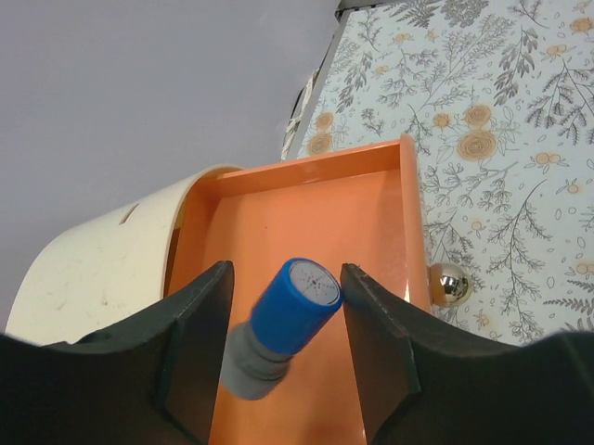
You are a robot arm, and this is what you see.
The depth of the drawer floor at [305, 209] is 26.2 centimetres.
The surface at [446, 107] is at a depth of 44.0 centimetres.
For the surface at [495, 146] versus the surface at [353, 372], closer to the camera is the surface at [353, 372].
The straight-line distance between the drawer floor at [305, 209] and the surface at [145, 211] is 11.0 centimetres.
Checking the surface at [271, 48] against the surface at [79, 408], the one with less depth is the surface at [79, 408].
Relative to the camera, the surface at [145, 211] sits at a depth of 24.1 centimetres.
